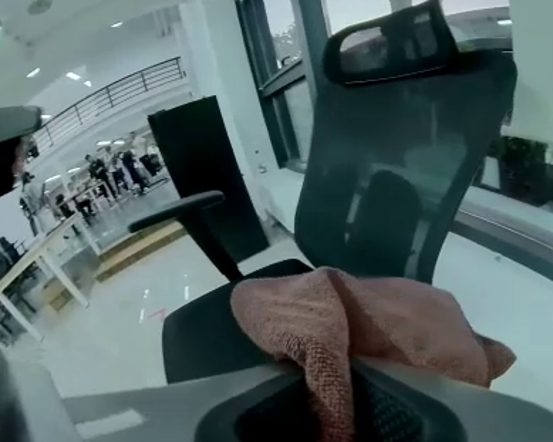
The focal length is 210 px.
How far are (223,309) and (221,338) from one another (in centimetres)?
8.8

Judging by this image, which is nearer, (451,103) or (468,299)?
(451,103)

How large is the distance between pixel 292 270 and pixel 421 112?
519mm

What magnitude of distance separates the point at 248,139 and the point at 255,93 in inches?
15.63

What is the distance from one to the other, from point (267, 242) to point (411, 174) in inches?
53.11

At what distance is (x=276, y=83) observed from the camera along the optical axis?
1.42 m

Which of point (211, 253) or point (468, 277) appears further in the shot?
point (211, 253)

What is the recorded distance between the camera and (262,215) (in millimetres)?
2017

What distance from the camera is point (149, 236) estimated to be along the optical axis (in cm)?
259.0

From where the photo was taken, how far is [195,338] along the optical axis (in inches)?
18.81

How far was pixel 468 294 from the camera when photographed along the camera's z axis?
1.174 ft

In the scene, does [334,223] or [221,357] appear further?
[334,223]

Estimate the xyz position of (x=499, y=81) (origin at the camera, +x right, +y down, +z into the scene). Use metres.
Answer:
(0.326, -0.246, 0.194)

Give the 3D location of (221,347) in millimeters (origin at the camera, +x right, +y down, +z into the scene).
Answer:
(-135, 269, 436)

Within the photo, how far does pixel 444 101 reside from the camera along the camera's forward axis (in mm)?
289

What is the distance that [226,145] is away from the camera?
1.31 metres

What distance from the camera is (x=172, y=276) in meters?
1.80
